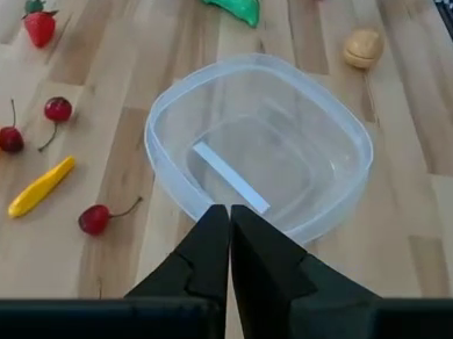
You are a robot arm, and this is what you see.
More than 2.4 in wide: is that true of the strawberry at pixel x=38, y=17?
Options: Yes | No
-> No
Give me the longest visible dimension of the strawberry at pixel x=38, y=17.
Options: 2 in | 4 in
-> 2 in
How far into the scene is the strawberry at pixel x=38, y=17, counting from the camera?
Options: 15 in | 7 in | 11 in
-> 15 in
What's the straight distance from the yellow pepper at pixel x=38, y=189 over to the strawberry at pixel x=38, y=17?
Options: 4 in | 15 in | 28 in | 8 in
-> 8 in
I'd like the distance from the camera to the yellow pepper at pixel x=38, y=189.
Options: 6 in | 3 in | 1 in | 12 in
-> 12 in
